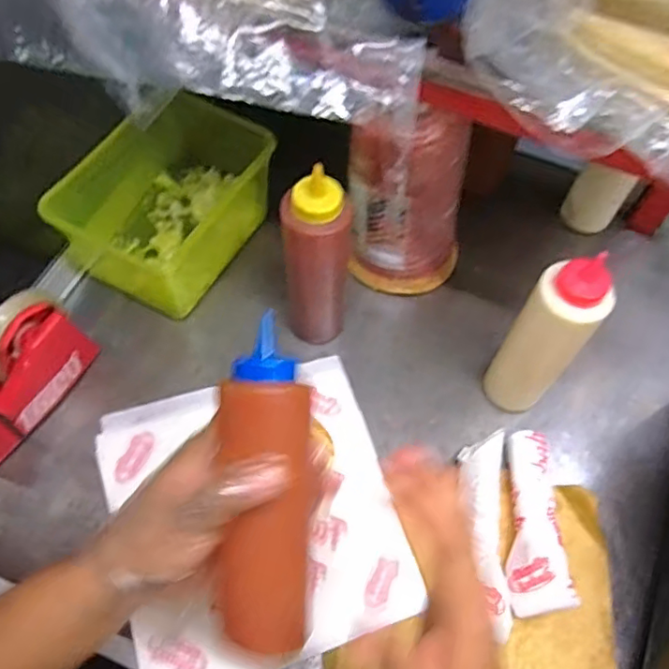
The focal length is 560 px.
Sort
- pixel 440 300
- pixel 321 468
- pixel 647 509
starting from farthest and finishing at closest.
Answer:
pixel 440 300
pixel 647 509
pixel 321 468

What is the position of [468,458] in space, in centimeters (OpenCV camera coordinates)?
(13.0, 12.3, 53.0)

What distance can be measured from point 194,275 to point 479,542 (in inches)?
15.43

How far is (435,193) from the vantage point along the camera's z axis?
1.833ft

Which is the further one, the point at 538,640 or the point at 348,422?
the point at 348,422

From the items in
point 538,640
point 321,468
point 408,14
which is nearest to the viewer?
point 321,468

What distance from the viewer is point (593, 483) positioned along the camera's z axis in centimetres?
54.7

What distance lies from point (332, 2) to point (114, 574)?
39.3cm

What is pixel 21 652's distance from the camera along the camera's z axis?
31.4cm

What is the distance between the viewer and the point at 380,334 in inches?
25.38

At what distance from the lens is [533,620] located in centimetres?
46.8

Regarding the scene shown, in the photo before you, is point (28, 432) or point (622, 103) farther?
point (28, 432)

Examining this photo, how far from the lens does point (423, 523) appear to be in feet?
0.988

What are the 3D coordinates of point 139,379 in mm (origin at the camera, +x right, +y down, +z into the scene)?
(-207, 53, 603)

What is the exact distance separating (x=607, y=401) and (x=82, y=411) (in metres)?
0.552

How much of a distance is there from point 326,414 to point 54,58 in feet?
1.165

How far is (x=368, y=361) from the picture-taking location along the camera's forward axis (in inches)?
24.47

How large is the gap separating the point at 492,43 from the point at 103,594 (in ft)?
1.337

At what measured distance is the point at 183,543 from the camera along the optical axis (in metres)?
0.311

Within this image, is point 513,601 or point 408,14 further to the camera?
point 513,601

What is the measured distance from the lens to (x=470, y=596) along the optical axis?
0.285m

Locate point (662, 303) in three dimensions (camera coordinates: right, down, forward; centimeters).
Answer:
(39.5, -3.2, 68.2)

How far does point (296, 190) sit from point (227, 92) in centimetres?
9.5
